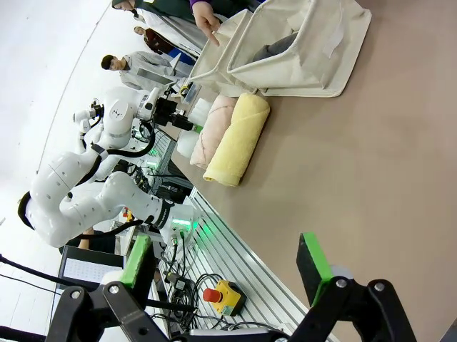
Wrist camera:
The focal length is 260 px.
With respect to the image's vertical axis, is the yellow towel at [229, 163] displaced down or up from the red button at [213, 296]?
Up.
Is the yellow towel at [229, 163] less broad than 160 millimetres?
Yep.
